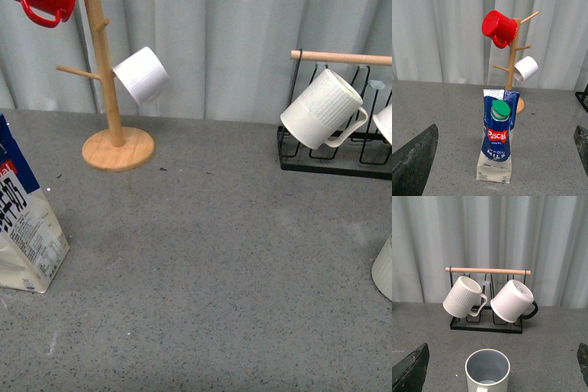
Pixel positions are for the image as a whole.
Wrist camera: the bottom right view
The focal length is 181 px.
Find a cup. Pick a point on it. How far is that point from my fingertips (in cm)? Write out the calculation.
Where the fingertips would meet: at (499, 347), depth: about 10.0 cm
Cup: at (488, 377), depth: about 40.5 cm
Ahead = object depth - fingertip depth = 40.5 - 10.0 = 30.5 cm
Right of the fingertips: about 0.0 cm
Down from the fingertips: about 13.6 cm
Total distance = sqrt(ahead^2 + right^2 + down^2) = sqrt(30.5^2 + 0.0^2 + 13.6^2) = 33.4 cm
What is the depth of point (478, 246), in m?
0.613
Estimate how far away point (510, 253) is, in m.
0.639
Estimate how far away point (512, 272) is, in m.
0.525
